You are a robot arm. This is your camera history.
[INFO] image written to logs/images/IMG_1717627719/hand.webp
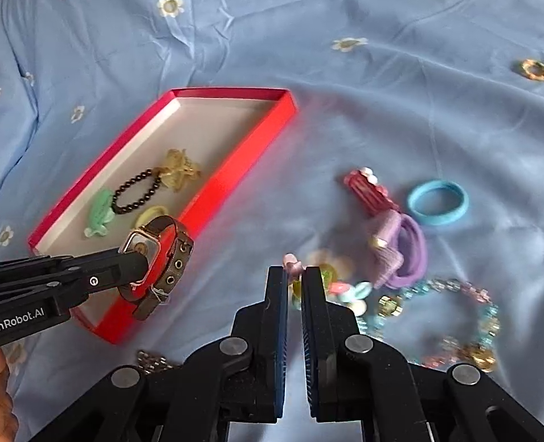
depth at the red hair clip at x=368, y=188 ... 23.7 cm
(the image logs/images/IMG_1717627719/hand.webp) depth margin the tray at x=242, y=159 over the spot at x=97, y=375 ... 7.6 cm
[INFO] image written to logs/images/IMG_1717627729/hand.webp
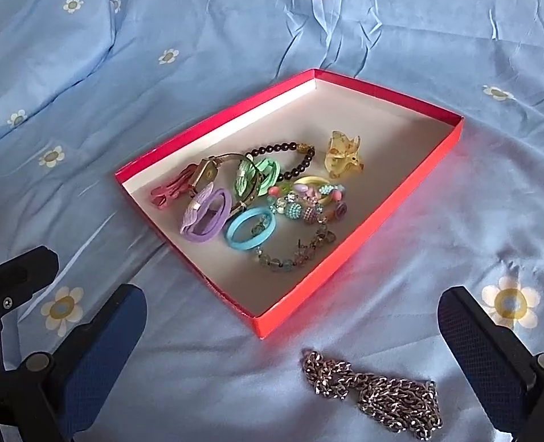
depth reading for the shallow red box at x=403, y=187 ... 25.3 cm
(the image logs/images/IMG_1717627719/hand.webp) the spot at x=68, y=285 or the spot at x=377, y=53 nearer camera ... The spot at x=68, y=285
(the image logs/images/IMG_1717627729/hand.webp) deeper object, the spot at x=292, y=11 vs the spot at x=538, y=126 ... The spot at x=292, y=11
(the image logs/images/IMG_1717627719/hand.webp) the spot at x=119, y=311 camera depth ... 23.7 cm
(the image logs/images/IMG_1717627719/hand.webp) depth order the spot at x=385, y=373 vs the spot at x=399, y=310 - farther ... The spot at x=399, y=310
